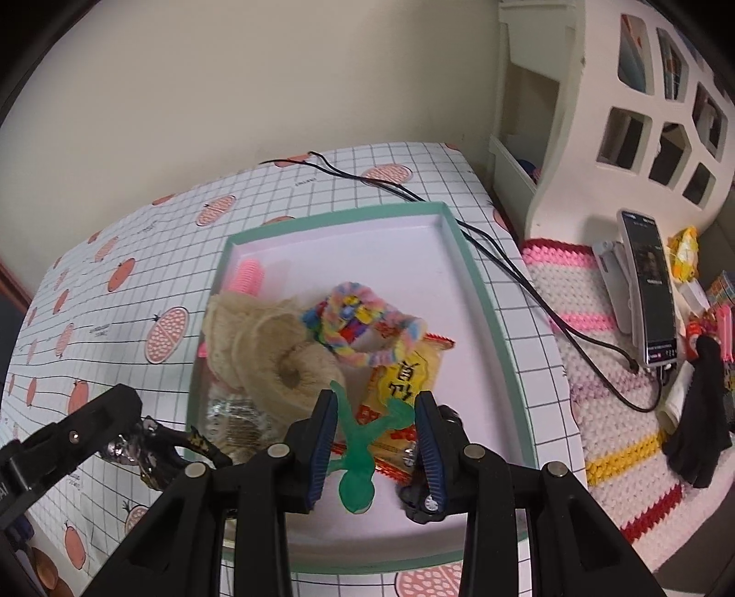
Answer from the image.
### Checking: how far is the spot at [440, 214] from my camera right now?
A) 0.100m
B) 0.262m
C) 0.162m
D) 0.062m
B

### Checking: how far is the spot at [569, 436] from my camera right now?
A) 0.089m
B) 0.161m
B

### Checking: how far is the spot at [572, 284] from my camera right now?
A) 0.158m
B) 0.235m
B

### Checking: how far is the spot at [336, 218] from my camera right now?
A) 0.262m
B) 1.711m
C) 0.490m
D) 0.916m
A

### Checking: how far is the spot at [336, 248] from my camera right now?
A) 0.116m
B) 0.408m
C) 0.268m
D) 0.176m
C

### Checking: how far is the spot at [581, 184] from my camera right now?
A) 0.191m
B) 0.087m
A

